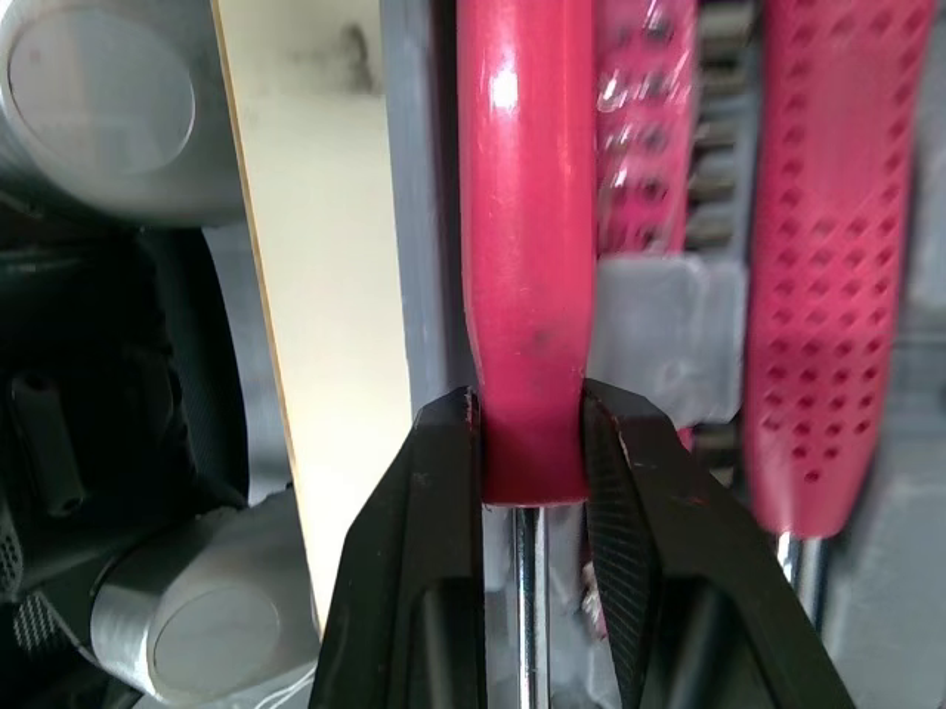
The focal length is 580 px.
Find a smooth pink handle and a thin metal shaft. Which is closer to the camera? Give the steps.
Smooth pink handle: pixel (525, 223), depth ≈ 8.1 cm
Thin metal shaft: pixel (528, 591), depth ≈ 10.5 cm
Compare the depths: 8.1 < 10.5
Closer: smooth pink handle
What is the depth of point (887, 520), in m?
0.103
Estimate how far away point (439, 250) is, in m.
0.101
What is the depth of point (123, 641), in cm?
26.4
